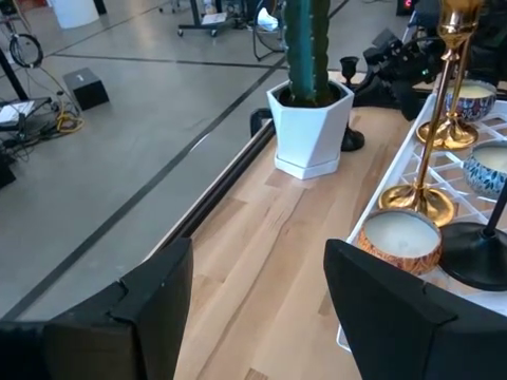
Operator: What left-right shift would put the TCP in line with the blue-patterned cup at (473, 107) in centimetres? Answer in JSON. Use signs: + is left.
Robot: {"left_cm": -28.7}
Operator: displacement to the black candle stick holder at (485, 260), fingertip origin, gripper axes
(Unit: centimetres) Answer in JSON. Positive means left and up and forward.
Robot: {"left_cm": -18.6, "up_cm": -8.2, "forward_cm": 13.1}
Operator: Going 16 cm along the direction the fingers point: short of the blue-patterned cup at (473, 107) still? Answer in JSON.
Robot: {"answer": true}
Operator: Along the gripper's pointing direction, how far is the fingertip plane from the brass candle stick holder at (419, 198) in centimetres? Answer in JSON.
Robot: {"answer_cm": 20.2}
